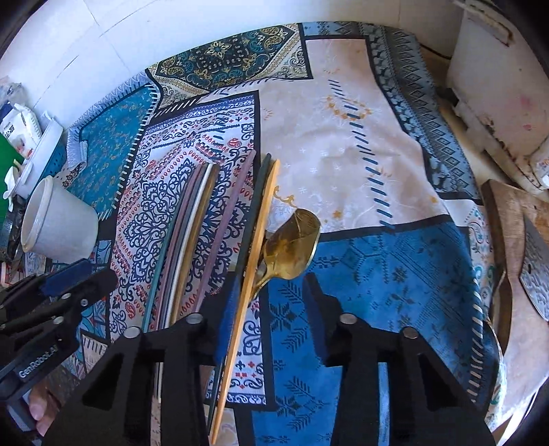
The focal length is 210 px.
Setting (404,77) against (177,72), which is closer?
(404,77)

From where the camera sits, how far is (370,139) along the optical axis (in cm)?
17.9

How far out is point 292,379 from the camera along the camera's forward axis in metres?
0.125

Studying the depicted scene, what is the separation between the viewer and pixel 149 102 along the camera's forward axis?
0.919 ft

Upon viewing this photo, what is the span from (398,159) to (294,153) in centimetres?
10.1

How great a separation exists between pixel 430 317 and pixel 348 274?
0.273 ft

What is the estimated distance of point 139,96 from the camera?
0.891 ft

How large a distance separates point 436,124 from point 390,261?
0.198 m

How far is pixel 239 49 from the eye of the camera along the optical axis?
220 mm

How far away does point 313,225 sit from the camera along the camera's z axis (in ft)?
0.415

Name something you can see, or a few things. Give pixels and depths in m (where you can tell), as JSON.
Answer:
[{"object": "tan stick", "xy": [254, 257], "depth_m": 0.146}, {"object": "gold spoon", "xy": [292, 244], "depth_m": 0.129}, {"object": "clutter", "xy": [21, 137]}, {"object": "wooden board", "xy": [511, 240]}]

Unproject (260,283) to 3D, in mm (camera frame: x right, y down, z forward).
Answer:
(-5, 39, 142)

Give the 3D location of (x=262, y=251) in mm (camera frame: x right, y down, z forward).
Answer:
(-4, 17, 146)

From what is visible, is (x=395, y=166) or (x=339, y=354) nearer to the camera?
(x=339, y=354)

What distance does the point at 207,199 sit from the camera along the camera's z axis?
0.603 ft

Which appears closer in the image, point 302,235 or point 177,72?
point 302,235

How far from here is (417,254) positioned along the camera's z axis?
13.9 centimetres

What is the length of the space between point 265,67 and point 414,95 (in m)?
0.217
